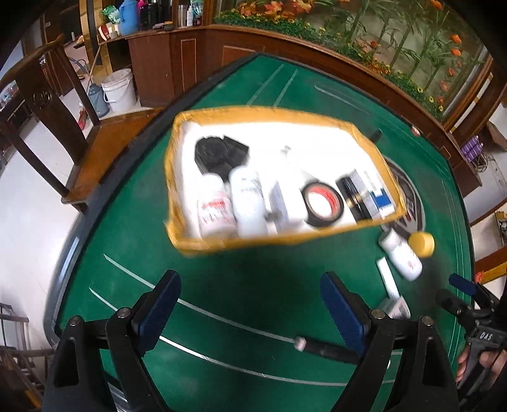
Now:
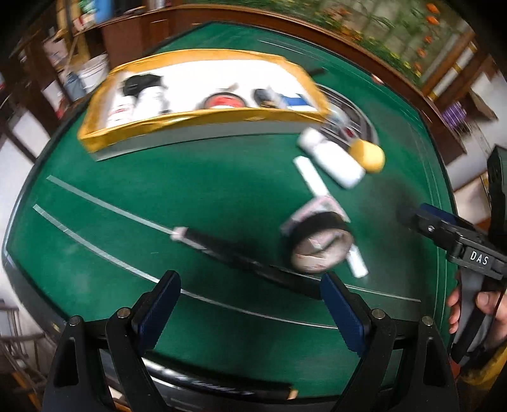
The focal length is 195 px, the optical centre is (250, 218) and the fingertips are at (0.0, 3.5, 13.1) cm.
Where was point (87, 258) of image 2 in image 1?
[194, 364]
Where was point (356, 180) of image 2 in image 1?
[417, 275]
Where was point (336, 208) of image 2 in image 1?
[405, 307]
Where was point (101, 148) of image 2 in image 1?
[196, 254]
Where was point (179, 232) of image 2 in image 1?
[301, 343]
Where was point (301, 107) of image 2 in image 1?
[385, 209]
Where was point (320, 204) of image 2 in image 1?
[398, 308]
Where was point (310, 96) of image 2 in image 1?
[388, 189]
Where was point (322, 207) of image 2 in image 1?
[399, 310]
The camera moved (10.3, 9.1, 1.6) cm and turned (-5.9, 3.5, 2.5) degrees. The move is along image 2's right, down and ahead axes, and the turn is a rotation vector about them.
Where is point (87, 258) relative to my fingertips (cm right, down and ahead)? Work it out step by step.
In image 1: (194, 364)
Lens distortion: too large to triangulate
Estimated depth ≈ 13.8 cm
Right of the camera ≈ -16.0 cm
Down from the camera ≈ 3.9 cm
From the fingertips = (right, down, depth) − fingertips = (-16.0, 3.9, 13.8) − (0.0, 3.5, 13.1) = (-16.0, 0.4, 0.7) cm
Is that point where the fingertips would close? no
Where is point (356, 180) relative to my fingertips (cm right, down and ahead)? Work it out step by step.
In image 1: (417, 275)
Lens distortion: too large to triangulate
Estimated depth ≈ 19.1 cm
Right of the camera ≈ 11.7 cm
Down from the camera ≈ -4.2 cm
From the fingertips = (right, down, depth) − fingertips = (11.7, -4.2, 19.1) − (0.0, 3.5, 13.1) = (11.7, -7.7, 6.0) cm
Is that point where the fingertips would close? no
